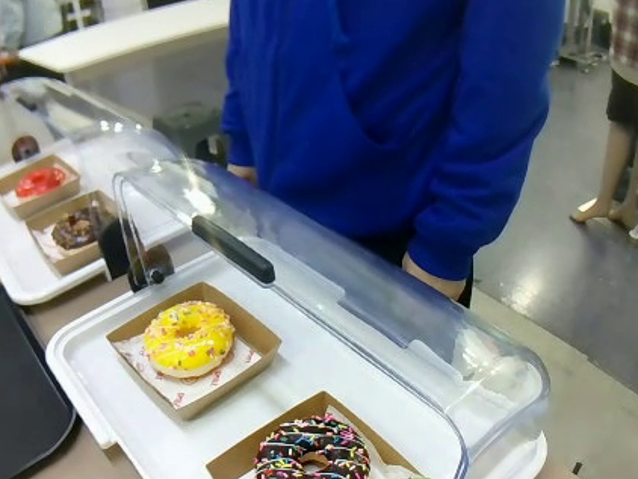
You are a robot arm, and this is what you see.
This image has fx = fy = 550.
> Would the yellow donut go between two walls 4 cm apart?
no
